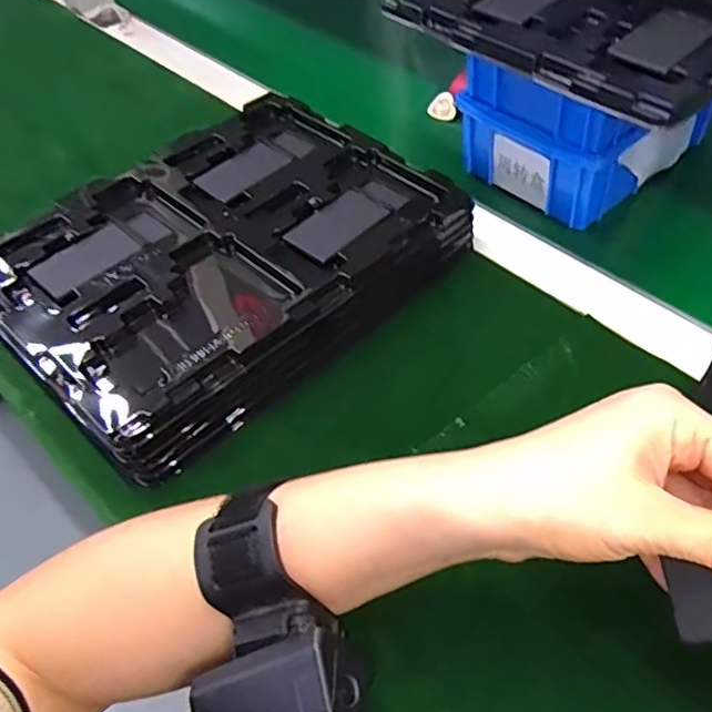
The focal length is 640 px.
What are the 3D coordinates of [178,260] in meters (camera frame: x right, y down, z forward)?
(-0.110, -0.058, 0.429)

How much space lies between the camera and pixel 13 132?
64.2 cm

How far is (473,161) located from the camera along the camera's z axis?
1.708ft

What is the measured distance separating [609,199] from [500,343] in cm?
17.9

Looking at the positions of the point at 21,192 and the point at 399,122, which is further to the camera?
the point at 399,122

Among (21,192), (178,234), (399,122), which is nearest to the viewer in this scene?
(178,234)

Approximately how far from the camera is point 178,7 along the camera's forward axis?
0.888 metres

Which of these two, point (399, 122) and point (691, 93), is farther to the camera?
point (399, 122)

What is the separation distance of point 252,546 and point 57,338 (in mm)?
213

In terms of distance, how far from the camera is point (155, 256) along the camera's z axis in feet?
1.398

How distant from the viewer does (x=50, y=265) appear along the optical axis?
44.2 cm

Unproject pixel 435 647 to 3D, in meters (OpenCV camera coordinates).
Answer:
(0.037, 0.137, 0.283)

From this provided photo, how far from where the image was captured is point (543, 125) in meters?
0.449

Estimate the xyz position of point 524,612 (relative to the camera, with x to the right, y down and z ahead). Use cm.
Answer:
(7.9, 12.2, 28.2)

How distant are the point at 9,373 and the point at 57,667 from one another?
8.92 inches

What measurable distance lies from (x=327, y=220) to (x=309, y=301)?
7.4 cm

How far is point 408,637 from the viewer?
0.942ft

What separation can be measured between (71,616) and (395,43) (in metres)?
0.987

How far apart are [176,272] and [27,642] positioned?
0.760 ft

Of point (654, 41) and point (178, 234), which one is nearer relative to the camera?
point (654, 41)

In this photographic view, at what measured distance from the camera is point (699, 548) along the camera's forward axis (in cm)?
19.8

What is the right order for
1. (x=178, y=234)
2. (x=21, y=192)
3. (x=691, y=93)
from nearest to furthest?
1. (x=691, y=93)
2. (x=178, y=234)
3. (x=21, y=192)

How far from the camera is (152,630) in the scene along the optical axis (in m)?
0.263
